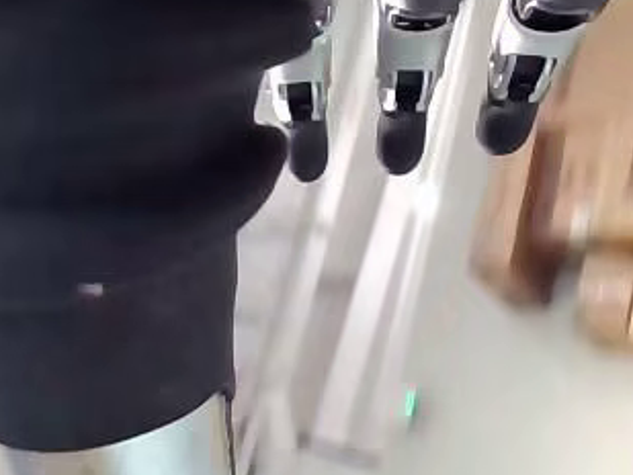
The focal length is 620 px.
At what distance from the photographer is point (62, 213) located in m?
0.062

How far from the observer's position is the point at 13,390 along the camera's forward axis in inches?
2.96

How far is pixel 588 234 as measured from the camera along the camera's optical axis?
5.116 feet

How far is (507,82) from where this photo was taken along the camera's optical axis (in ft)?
0.519

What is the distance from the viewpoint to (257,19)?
0.057m

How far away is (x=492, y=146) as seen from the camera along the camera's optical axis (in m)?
0.193

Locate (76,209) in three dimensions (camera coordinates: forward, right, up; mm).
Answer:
(63, -24, 3)

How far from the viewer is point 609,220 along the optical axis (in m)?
1.524

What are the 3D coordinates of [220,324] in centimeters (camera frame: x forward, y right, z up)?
(9.1, -1.4, -1.3)

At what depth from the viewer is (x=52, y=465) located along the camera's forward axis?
0.087 meters

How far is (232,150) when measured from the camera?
2.63 inches

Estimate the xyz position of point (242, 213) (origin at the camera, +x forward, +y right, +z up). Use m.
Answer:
(0.073, -0.009, 0.003)

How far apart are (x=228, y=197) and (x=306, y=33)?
0.060 feet

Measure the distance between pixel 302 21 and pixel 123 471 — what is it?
0.071 m

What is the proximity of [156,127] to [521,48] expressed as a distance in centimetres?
11.7
